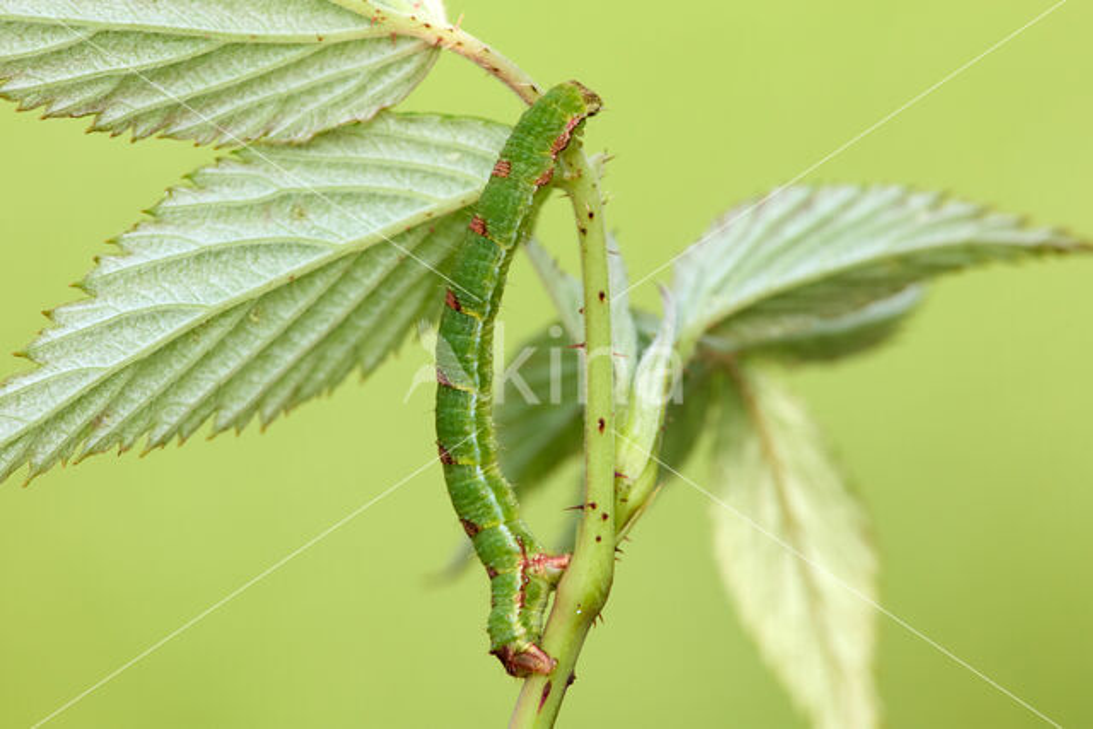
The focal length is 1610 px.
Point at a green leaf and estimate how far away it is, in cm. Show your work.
Location: (835, 255)
Opposite edges: (675, 285), (1085, 248)
Size in the image = sqrt((1085 - 675)**2 + (285 - 248)**2) = 412 px
True size ~ 1.9 cm
Depth = focal length * true size / size in the image = 1610 * 1.9 / 412 = 7.4 cm
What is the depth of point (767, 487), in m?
0.084
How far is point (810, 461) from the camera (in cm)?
8.4
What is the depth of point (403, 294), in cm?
6.5
